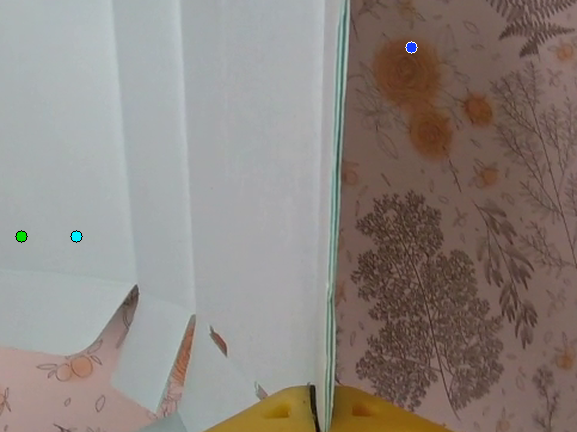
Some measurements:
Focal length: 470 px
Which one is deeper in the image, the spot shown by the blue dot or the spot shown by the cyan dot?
the spot shown by the blue dot
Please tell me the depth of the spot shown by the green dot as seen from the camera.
approximately 22.6 centimetres
